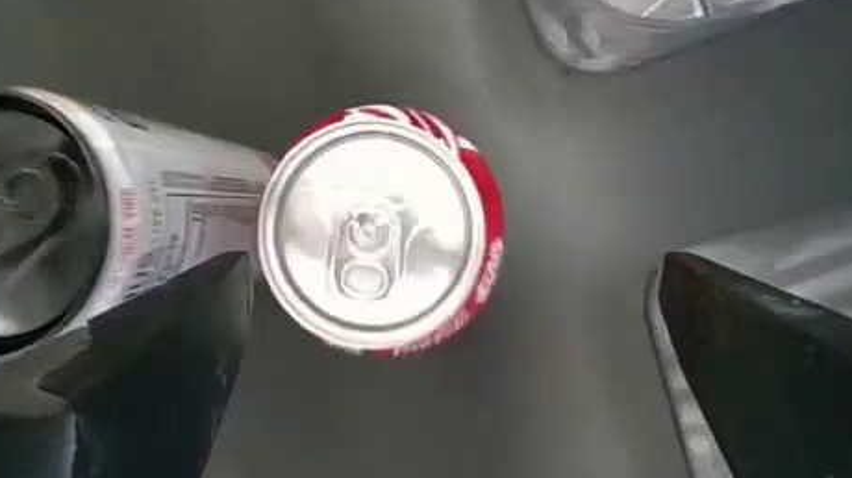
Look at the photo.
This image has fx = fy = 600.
Quick check: how far is the red can at (380, 230) from the silver can at (19, 239)? No need to be exact. Reply in plain English. -> approx 8 cm
gripper aperture needed for the red can at (380, 230)? No need to be exact. Reply in plain English. -> Something like 6 cm.
How far off is the red can at (380, 230) from whoever took this picture? No need to be exact. Reply in plain English. -> 14 cm or so.
What distance separates the silver can at (19, 239) from the camera? No need to be exact. Reply in plain English. -> I'd estimate 12 cm.
